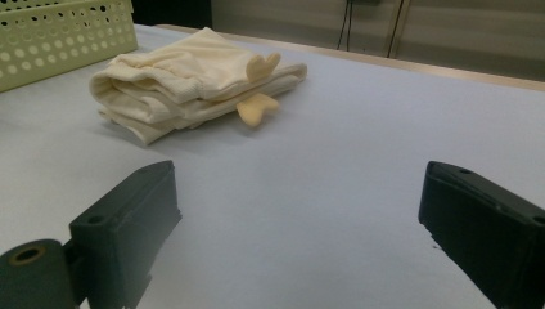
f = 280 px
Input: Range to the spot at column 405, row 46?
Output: 52.1 in
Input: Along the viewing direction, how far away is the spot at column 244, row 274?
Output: 6.0 in
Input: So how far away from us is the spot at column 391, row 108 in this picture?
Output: 11.7 in
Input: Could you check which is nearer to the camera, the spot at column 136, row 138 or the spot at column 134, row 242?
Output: the spot at column 134, row 242
